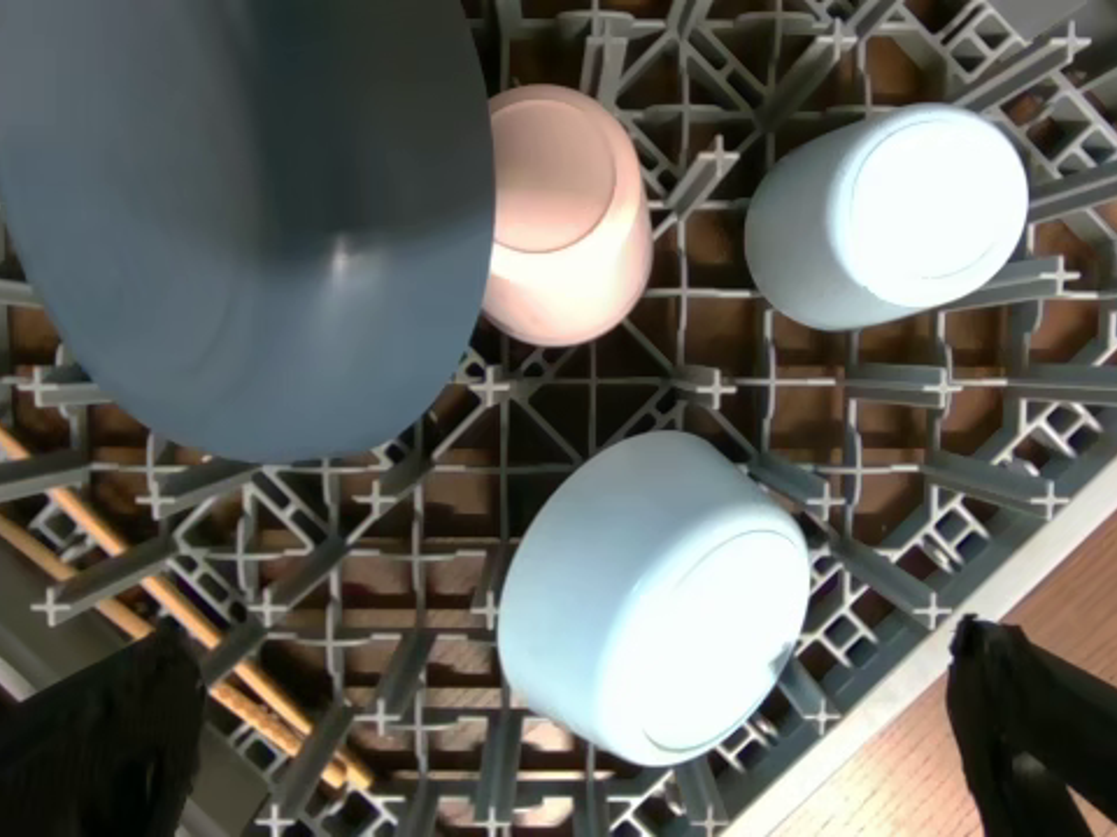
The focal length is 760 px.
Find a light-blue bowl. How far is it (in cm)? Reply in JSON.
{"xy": [652, 598], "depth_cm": 22.6}
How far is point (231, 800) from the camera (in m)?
0.313
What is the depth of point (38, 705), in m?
0.072
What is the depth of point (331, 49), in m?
0.185
